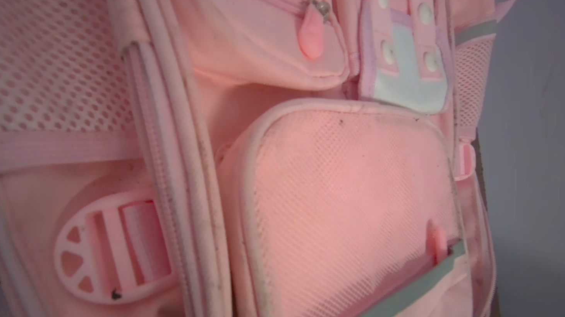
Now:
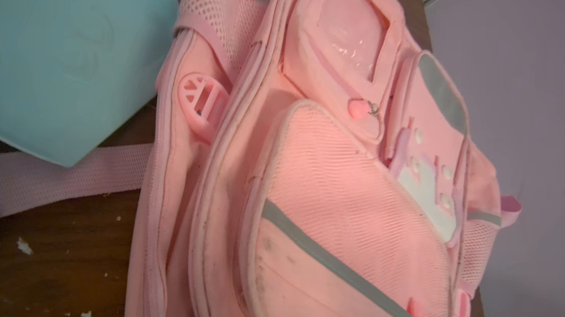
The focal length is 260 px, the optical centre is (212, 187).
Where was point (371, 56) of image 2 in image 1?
out of view
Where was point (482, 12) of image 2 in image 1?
out of view
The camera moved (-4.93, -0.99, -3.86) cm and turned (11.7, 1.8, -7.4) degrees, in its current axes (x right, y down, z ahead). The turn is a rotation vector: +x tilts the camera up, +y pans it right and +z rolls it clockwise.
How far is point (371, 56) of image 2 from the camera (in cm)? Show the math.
Same point in image 1: out of view, so can't triangulate
Depth by eye ≈ 22.7 cm
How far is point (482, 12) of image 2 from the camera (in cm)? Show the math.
Same point in image 1: out of view, so can't triangulate
Depth by eye ≈ 44.3 cm
